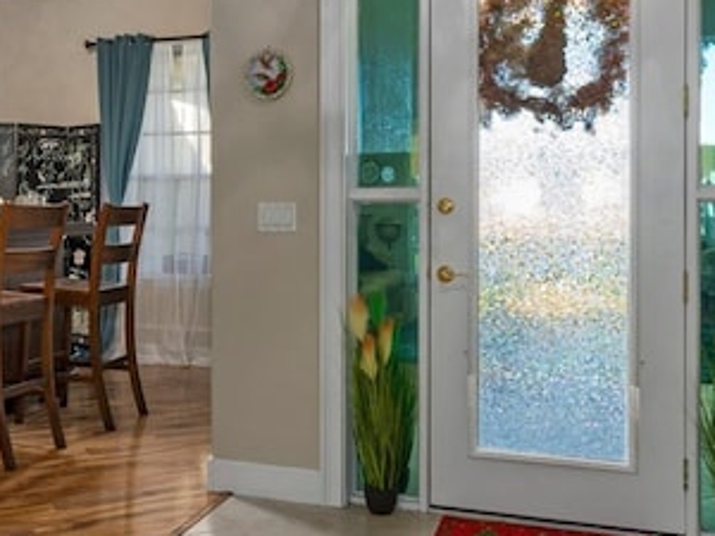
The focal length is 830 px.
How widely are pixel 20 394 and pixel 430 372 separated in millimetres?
1903

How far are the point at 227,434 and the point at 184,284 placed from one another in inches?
107

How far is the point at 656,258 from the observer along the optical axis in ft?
9.13

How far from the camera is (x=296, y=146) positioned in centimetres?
309

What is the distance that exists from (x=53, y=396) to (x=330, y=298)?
1543 millimetres

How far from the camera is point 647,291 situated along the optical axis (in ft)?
9.18

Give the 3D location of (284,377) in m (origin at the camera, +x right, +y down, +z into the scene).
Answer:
(-0.28, 0.41, 3.16)

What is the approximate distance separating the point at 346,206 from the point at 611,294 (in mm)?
969

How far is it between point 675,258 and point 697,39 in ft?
2.33

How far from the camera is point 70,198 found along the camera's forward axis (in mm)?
5884

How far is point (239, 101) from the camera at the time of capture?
3156 mm

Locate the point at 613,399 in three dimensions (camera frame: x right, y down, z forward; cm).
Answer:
(85, 43, 285)

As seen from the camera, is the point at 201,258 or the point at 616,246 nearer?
the point at 616,246

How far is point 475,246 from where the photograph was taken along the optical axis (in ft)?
9.70

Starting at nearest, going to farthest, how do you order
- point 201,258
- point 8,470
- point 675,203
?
point 675,203 < point 8,470 < point 201,258

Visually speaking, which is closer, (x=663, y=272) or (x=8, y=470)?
(x=663, y=272)

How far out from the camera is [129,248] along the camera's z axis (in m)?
4.38

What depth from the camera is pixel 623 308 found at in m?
2.83

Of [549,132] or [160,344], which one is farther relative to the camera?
[160,344]

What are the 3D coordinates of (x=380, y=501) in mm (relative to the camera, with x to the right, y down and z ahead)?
(76, 833, 3029)

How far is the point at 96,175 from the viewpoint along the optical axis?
589 cm

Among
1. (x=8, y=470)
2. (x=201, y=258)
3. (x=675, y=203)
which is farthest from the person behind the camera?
(x=201, y=258)

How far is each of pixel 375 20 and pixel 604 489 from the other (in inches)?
71.9
